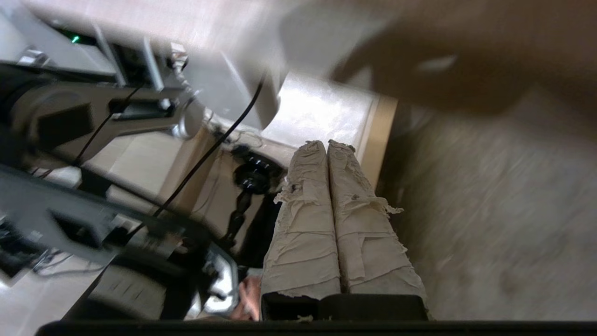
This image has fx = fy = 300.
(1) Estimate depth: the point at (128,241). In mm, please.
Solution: Its depth is about 255 mm.
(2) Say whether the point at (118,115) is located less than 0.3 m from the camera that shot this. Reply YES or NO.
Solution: NO
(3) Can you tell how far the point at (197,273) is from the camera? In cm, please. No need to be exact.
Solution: I'd say 26 cm.
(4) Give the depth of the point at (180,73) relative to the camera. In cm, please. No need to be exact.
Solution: 62 cm or so.
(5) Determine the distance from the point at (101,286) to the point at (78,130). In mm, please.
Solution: 296 mm or so.
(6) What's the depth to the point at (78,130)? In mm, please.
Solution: Depth: 431 mm.
